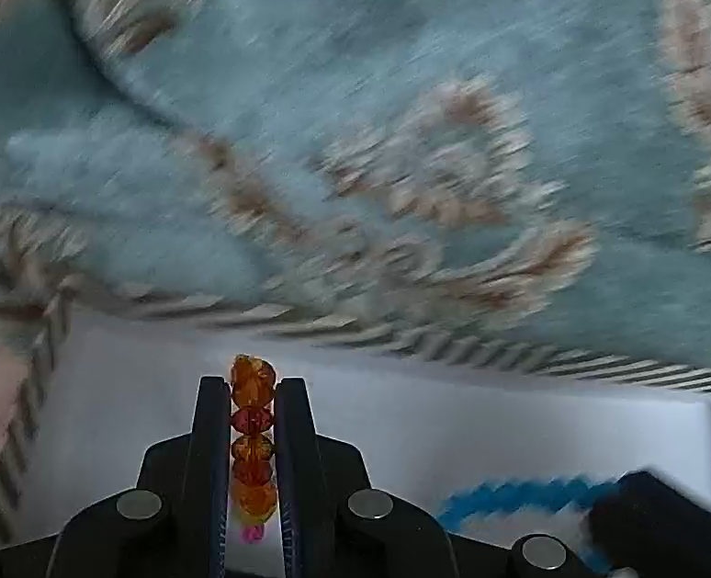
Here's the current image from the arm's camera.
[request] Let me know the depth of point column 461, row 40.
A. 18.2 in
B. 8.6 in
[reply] B.
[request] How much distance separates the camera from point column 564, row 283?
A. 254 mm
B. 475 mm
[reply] A.
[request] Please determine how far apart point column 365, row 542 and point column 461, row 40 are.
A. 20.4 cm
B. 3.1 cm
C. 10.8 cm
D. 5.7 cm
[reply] A.
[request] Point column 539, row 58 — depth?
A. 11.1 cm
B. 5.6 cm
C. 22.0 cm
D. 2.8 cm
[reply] C.
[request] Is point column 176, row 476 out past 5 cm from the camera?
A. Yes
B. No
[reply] A.
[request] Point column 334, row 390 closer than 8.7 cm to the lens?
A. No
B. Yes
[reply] A.
